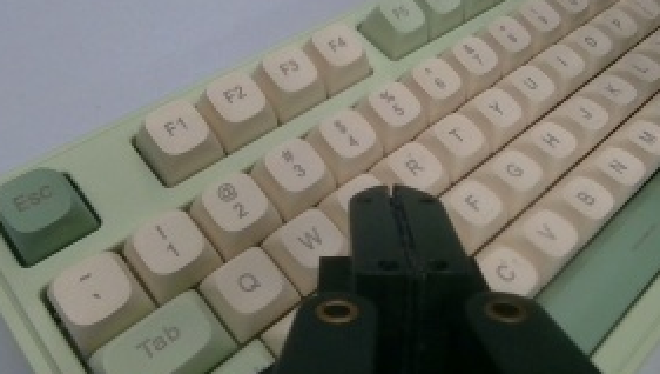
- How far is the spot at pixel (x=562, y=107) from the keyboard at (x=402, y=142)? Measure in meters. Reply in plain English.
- distance from the spot at pixel (x=562, y=107) to the keyboard at (x=402, y=142) is roughly 0.060 meters
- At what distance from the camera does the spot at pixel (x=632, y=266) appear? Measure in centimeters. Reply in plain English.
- From the lens, the spot at pixel (x=632, y=266) is about 13.4 centimeters away.
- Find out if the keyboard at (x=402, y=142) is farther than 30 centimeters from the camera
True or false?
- false
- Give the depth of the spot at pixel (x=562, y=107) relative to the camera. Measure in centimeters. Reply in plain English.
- From the lens, the spot at pixel (x=562, y=107) is about 16.8 centimeters away.
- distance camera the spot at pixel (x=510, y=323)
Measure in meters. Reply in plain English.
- Seen from the camera, the spot at pixel (x=510, y=323) lies at a depth of 0.066 meters.
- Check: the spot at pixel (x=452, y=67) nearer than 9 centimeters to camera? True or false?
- false
